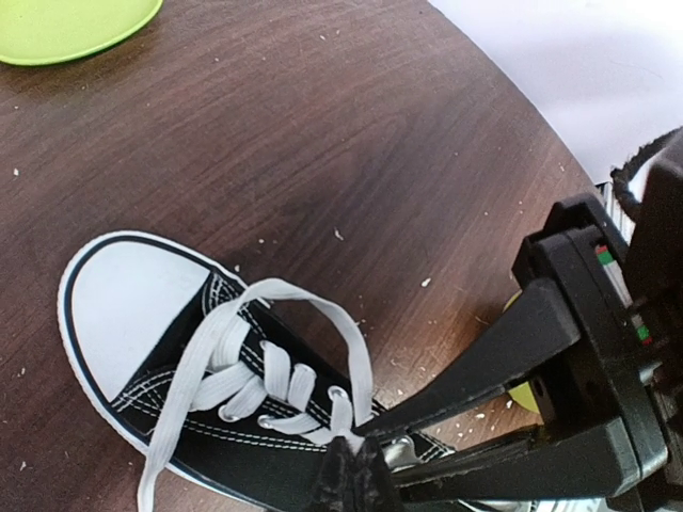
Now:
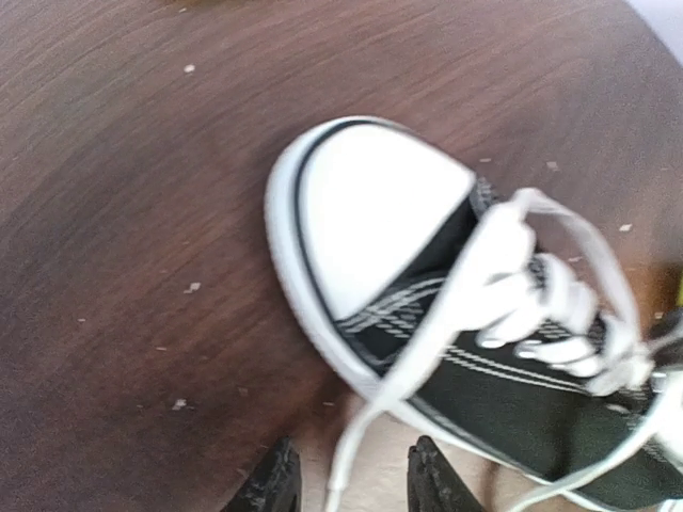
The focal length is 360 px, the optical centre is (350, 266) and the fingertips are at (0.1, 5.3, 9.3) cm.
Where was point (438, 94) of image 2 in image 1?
[222, 180]
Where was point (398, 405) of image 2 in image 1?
[169, 467]
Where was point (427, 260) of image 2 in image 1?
[161, 356]
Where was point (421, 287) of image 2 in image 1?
[157, 378]
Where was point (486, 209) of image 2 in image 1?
[213, 308]
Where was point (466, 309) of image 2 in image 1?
[194, 395]
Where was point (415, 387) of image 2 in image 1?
[171, 454]
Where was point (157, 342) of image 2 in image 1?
[2, 417]
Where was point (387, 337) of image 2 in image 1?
[145, 416]
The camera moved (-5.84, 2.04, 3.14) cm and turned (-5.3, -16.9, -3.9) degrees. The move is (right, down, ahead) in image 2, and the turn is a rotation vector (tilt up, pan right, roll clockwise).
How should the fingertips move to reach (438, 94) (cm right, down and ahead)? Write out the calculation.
Same point in image 1: (222, 180)
Lens distortion: too large to triangulate
Depth by eye ≈ 17.5 cm
Right of the camera ≈ 4.7 cm
Down from the camera ≈ -9.3 cm
Offset = (right, down, depth) - fingertips = (4.7, -9.3, 17.5) - (0.1, 5.3, 9.3) = (4.6, -14.6, 8.2) cm
Between the fingers? no
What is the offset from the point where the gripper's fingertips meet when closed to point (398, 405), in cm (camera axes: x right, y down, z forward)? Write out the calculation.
Same point in image 1: (169, 467)
Lens distortion: too large to triangulate
Depth by eye ≈ 11.7 cm
Right of the camera ≈ 1.7 cm
Down from the camera ≈ 4.8 cm
Offset = (right, down, depth) - fingertips = (1.7, 4.8, 11.7) - (0.1, 5.3, 9.3) = (1.6, -0.5, 2.4) cm
Between the fingers? no
